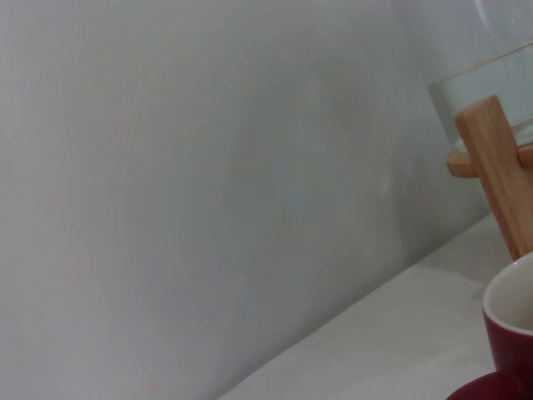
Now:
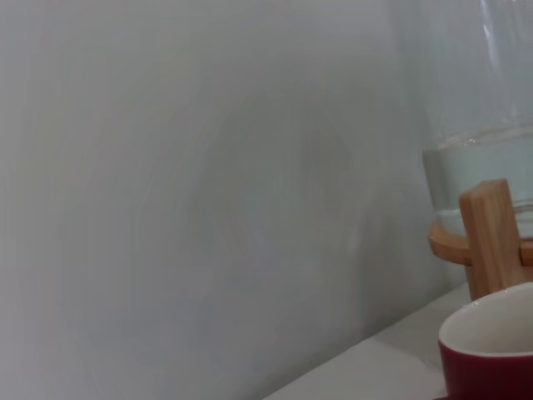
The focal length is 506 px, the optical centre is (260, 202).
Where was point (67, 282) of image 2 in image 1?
[144, 246]
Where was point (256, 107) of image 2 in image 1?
[277, 75]
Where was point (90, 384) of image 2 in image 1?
[176, 327]
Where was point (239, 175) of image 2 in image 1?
[271, 138]
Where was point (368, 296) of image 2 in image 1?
[407, 228]
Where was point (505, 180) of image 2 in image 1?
[495, 96]
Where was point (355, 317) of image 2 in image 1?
[397, 248]
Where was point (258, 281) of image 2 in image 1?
[303, 227]
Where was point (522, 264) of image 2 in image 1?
[522, 166]
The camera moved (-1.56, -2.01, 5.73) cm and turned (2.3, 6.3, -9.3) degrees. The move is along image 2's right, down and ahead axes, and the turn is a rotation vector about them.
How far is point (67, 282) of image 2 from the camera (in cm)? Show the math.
Same point in image 1: (144, 246)
Lens distortion: small
With the camera's turn undone = (144, 246) rotated by (-2.3, -6.3, 9.3) degrees = (76, 244)
Shift in y = 244 − 282 = -38 px
Pixels from centre = 244 − 202 = 42 px
Depth = (focal length × move down − pixels from centre × move ahead) / shift = (506 × (-2.01) − 42 × 5.73) / (-38) = (-1017.06 − 240.66) / (-38) = -1257.72 / (-38) = 33.1 cm
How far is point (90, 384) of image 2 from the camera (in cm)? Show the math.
Same point in image 1: (176, 327)
Lens distortion: small
With the camera's turn undone = (176, 327) rotated by (-2.3, -6.3, 9.3) degrees = (95, 332)
Shift in y = 332 − 384 = -52 px
Pixels from centre = 332 − 202 = 130 px
Depth = (focal length × move down − pixels from centre × move ahead) / shift = (506 × (-2.01) − 130 × 5.73) / (-52) = (-1017.06 − 744.9) / (-52) = -1761.96 / (-52) = 33.9 cm
